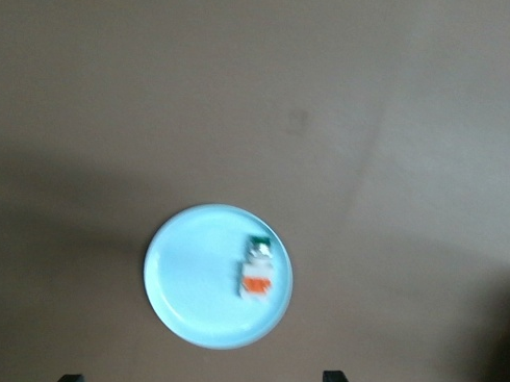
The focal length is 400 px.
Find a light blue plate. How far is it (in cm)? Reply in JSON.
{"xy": [197, 253], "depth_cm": 51.3}
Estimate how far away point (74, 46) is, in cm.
48.2
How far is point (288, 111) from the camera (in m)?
0.482
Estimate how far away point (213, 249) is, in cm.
51.1
